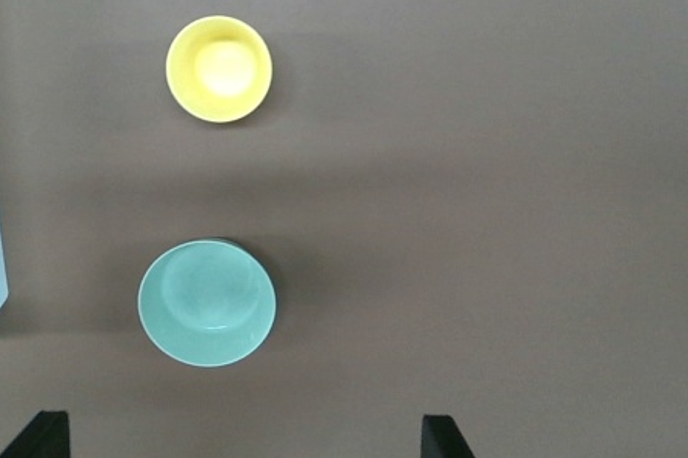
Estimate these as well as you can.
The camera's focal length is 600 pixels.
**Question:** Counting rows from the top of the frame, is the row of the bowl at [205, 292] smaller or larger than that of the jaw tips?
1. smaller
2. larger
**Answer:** 1

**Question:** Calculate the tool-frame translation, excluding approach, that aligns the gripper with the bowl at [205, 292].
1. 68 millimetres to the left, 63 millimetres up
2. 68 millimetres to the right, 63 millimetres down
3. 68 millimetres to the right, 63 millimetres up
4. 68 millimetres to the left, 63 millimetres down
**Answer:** 4

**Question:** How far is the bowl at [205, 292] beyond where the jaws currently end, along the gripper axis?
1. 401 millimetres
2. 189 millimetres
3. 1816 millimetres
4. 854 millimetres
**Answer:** 1

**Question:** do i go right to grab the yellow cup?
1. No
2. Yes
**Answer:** 1

